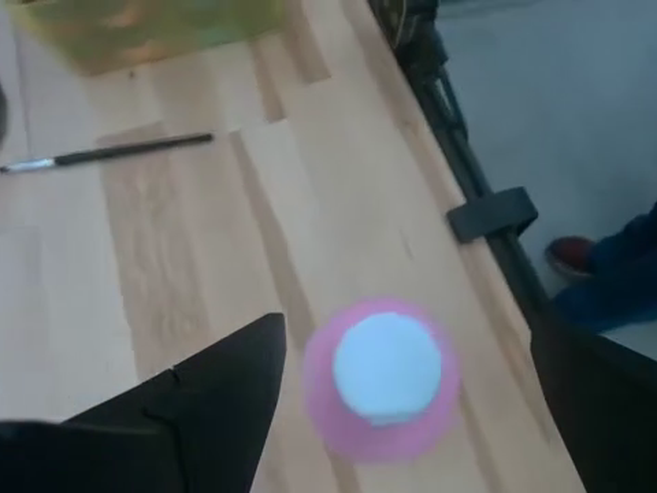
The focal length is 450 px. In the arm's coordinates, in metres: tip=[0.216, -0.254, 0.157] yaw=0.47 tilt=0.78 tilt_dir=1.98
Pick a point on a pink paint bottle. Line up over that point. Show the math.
Pink paint bottle: at (385, 370)
Spot straight below the gripper: (416, 331)
Error right in the image ≈ -0.008 m
Error up in the image ≈ -0.009 m
Image right, in the arm's axes = (cos(yaw), sin(yaw)) = (cos(0.47), sin(0.47)) = (0.892, 0.453)
Image up, in the arm's axes = (-sin(yaw), cos(yaw)) = (-0.453, 0.892)
Move = error right · image right + error up · image up = -0.008 · (0.892, 0.453) + (-0.009) · (-0.453, 0.892) = (-0.003, -0.012) m
Target = tip + move = (0.216, -0.254) + (-0.003, -0.012) = (0.213, -0.266) m
Distance to move = √((-0.003)² + (-0.012)²) = 0.012 m
Lined up to begin with (within 0.02 m)? 0.012 < 0.02, so yes
